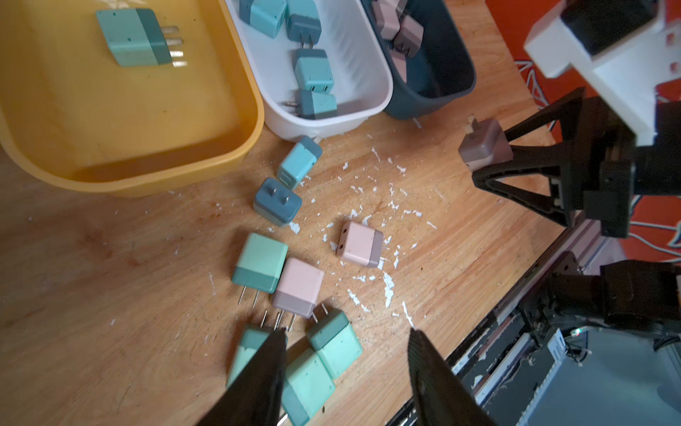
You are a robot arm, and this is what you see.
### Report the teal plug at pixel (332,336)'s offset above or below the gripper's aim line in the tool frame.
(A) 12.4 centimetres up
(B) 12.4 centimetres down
(B) 12.4 centimetres down

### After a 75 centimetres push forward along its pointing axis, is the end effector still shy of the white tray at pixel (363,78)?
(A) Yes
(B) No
(B) No

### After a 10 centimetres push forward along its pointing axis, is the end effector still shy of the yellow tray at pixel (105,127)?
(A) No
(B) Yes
(B) Yes

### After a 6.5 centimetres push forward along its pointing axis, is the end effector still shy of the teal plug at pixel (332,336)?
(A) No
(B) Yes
(B) Yes

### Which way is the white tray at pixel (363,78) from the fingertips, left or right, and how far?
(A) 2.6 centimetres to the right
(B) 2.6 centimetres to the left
(A) 2.6 centimetres to the right

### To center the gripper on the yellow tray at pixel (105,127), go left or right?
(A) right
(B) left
(B) left

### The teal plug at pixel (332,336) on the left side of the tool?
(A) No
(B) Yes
(B) Yes

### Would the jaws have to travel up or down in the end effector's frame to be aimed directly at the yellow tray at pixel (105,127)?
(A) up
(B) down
(A) up

